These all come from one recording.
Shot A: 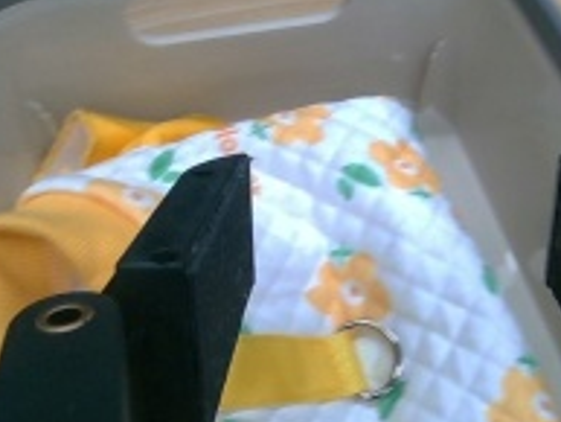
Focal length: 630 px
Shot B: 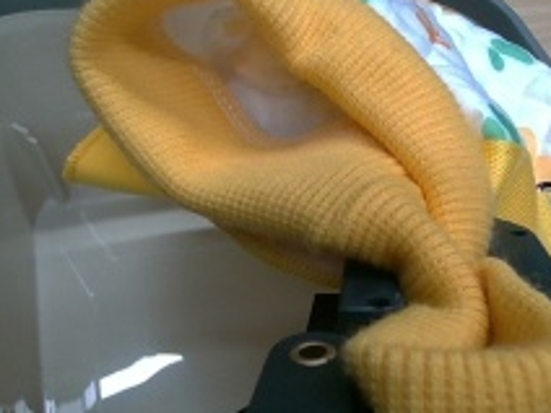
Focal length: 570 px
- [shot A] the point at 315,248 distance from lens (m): 0.218
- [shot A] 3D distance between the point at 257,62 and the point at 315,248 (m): 0.081
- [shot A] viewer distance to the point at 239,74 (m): 0.252
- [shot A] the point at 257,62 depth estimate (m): 0.250
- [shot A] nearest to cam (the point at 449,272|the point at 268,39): point at 449,272
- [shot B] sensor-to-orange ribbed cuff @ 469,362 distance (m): 0.059
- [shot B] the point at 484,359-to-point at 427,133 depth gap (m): 0.033
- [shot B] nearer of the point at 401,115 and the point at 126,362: point at 401,115
